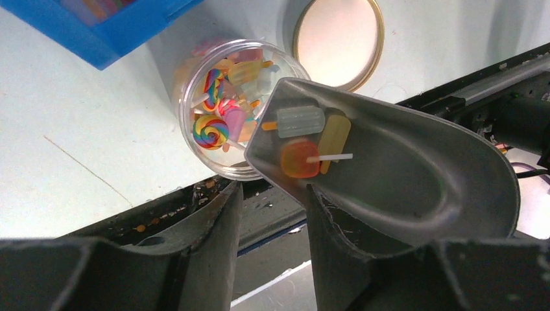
How far must the arm move sideways so the gripper is aligned with the jar at (243,91)? Measure in centimetres. Number only. Positive means left.
1.8
With 5 cm more along my pointing direction, would I still be short of the jar at (243,91)? Return a boolean.
True
